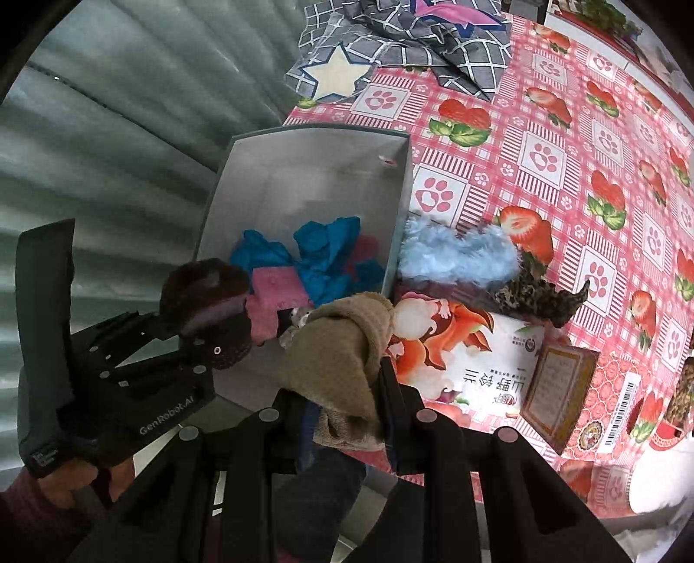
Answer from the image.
<question>Pixel (x=162, y=153) and pixel (x=227, y=210): which of them is farther from the lens?</question>
<answer>pixel (x=162, y=153)</answer>
<question>Of pixel (x=469, y=172) and pixel (x=267, y=101), which sits deeper in the scene?</question>
<answer>pixel (x=267, y=101)</answer>
<question>What's the 3D distance pixel (x=227, y=210) to pixel (x=277, y=332) (inches)? Roughly is fine.</question>
<answer>about 6 in</answer>
